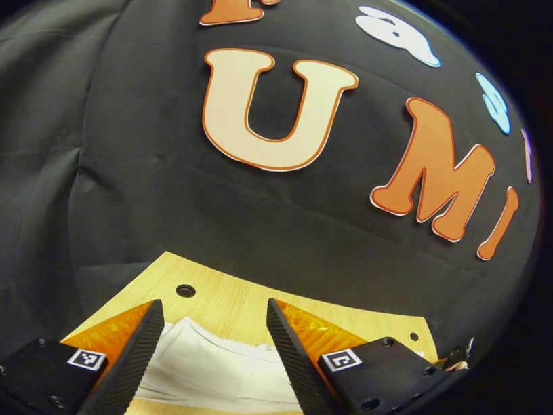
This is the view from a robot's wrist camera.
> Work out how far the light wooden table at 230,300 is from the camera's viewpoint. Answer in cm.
I'd estimate 54.3 centimeters.
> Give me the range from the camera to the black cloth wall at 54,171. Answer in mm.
About 315 millimeters from the camera.
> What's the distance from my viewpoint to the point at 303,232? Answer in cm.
It's 54.4 centimeters away.
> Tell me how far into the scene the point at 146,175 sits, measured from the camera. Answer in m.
Estimated at 0.477 meters.
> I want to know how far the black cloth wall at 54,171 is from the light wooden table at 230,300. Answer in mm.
The distance is about 627 millimeters.
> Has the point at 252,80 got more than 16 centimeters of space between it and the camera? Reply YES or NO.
YES.
